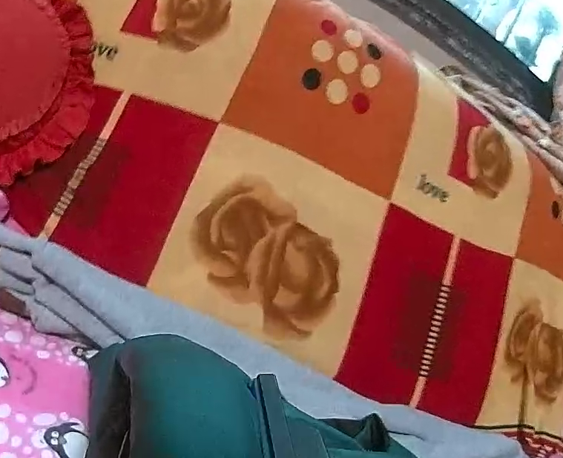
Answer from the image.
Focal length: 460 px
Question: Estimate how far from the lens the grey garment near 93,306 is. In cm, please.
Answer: About 42.2 cm

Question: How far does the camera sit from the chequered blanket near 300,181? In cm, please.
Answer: About 60.7 cm

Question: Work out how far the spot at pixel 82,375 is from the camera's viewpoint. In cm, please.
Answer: About 37.6 cm

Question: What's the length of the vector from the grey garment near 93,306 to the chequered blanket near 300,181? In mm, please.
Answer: About 313 mm

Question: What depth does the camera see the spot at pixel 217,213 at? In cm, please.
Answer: About 56.6 cm

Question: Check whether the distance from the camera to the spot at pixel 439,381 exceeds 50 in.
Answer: No

